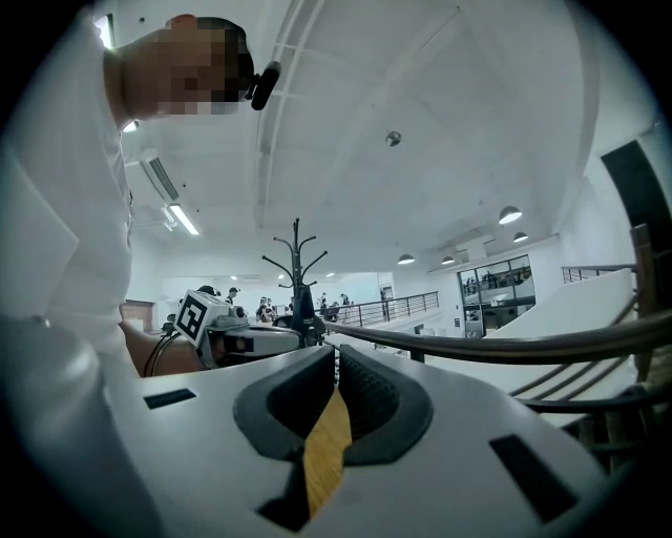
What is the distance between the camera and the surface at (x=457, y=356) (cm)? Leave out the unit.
46.8
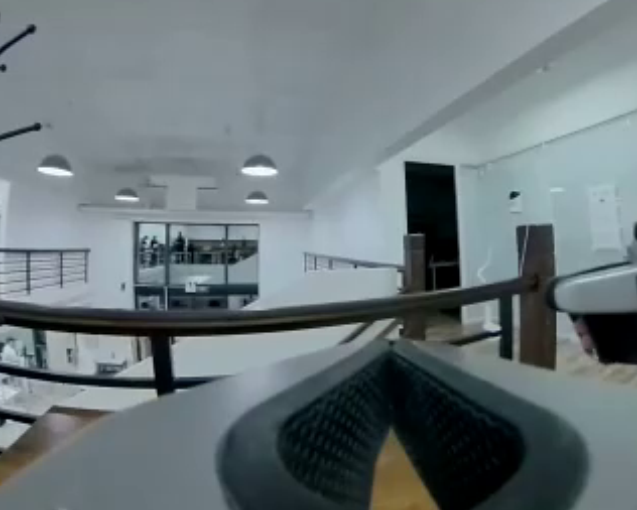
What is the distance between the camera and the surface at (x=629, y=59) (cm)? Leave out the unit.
157.2
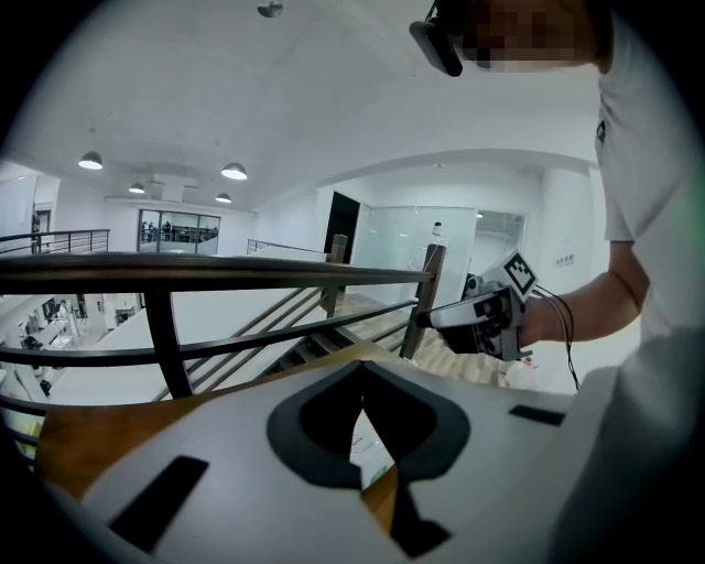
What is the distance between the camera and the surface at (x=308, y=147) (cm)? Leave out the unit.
268.3
